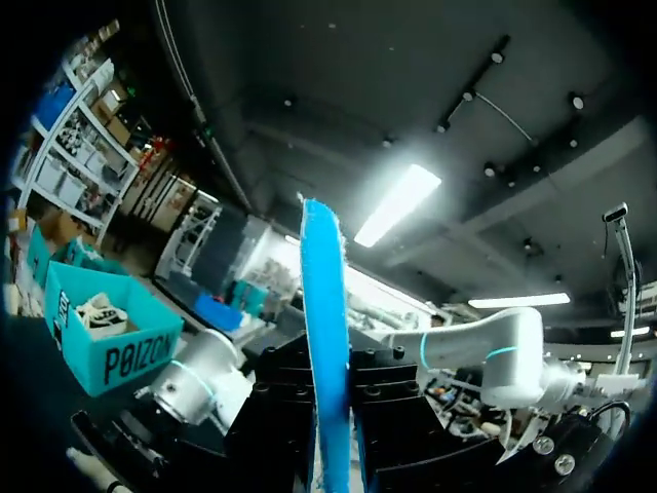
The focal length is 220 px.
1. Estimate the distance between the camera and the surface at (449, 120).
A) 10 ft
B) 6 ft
B
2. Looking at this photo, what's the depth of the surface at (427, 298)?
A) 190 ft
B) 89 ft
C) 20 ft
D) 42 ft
C
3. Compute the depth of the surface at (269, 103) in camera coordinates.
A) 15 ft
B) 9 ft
B
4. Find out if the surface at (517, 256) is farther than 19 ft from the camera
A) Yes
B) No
B
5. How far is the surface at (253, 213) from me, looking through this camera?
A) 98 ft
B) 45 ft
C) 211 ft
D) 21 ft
D
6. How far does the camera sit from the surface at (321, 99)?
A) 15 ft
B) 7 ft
B
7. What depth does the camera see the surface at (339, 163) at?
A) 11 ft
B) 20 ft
A
